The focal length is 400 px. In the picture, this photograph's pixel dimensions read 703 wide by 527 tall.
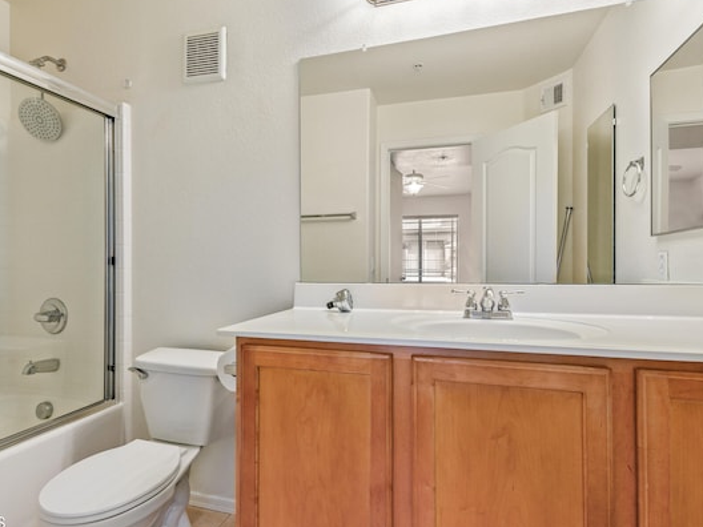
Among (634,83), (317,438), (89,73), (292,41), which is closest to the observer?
(317,438)

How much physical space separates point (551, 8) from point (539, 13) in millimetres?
42

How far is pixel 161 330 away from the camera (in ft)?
6.06

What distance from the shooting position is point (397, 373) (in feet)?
3.29

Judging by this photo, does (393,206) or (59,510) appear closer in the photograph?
(59,510)

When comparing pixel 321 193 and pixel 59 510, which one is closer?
pixel 59 510

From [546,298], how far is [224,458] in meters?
1.47

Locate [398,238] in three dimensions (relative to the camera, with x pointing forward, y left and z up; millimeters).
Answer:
(1550, -180, 95)

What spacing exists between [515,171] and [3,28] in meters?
2.70

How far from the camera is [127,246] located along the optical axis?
1881 millimetres

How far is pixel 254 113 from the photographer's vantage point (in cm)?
172

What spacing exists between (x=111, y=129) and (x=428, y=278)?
64.7 inches

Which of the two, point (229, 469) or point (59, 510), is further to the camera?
point (229, 469)

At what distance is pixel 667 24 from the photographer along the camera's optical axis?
1.35 meters

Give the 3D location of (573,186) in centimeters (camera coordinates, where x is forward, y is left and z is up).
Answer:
(142, -77, 27)

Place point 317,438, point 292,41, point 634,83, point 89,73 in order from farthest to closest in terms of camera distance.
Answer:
point 89,73
point 292,41
point 634,83
point 317,438

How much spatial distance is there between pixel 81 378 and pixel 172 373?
27.3 inches

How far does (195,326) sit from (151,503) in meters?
0.77

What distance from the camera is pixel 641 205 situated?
1366 millimetres

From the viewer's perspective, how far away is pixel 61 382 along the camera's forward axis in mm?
1861

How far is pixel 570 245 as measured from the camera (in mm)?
1421

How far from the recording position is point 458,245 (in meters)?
1.50

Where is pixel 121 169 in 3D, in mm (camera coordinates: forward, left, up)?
(1875, 1099, 448)
